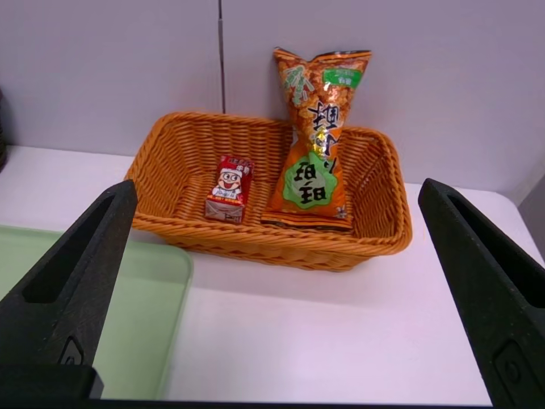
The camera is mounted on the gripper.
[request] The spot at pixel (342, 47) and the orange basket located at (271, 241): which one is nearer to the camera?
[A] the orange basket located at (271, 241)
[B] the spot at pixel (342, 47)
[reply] A
